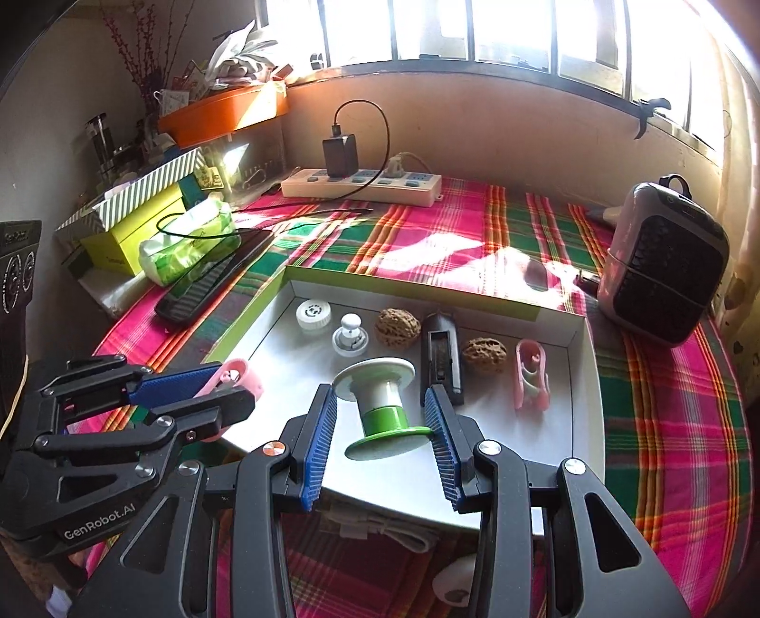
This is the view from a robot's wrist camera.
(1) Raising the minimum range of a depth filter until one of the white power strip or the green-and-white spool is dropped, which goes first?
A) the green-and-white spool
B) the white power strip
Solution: A
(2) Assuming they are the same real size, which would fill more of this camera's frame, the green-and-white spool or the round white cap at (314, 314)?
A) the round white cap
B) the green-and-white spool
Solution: B
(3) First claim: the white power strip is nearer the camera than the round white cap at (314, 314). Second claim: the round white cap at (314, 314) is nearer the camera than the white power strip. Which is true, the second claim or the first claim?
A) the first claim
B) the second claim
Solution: B
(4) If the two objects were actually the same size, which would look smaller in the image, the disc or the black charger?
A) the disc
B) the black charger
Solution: B
